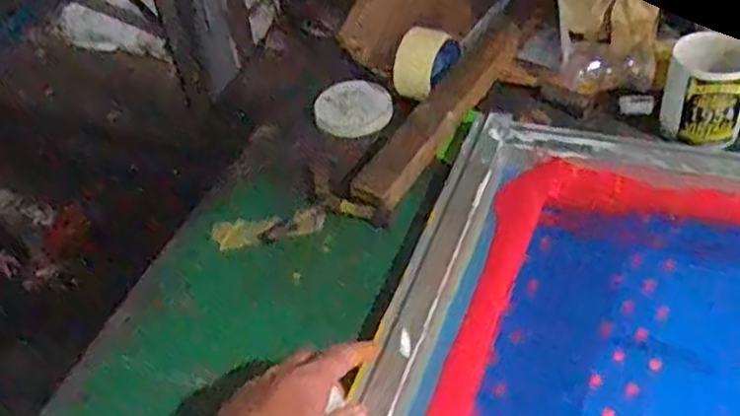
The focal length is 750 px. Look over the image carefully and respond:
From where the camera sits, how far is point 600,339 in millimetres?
646

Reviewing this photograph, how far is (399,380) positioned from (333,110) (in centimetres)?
40.1

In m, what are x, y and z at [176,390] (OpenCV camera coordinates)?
(-0.168, 0.158, 0.649)

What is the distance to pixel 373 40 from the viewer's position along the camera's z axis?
102.2 centimetres

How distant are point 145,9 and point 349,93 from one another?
823mm

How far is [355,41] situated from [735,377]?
0.63 m

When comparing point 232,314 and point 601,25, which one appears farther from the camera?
point 601,25

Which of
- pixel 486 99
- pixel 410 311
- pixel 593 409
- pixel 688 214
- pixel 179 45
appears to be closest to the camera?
pixel 593 409

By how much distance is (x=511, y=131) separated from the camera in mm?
826

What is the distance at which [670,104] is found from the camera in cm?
80.6

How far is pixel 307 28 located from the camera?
6.629ft

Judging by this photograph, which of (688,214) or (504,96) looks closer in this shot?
(688,214)

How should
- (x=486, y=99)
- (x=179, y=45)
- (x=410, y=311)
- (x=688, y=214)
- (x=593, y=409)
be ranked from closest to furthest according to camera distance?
1. (x=593, y=409)
2. (x=410, y=311)
3. (x=688, y=214)
4. (x=486, y=99)
5. (x=179, y=45)

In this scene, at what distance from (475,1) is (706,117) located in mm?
426

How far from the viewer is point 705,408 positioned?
583 millimetres

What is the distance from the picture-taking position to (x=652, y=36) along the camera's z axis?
89.4cm

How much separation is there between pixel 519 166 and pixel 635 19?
0.27m

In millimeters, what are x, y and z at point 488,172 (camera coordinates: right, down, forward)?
(125, -38, 788)

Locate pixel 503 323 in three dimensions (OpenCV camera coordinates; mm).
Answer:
(118, 103, 664)

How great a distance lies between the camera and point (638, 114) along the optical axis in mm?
851

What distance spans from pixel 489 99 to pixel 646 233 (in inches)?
9.93

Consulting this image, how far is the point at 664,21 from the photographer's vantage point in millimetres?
970

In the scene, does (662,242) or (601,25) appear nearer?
(662,242)
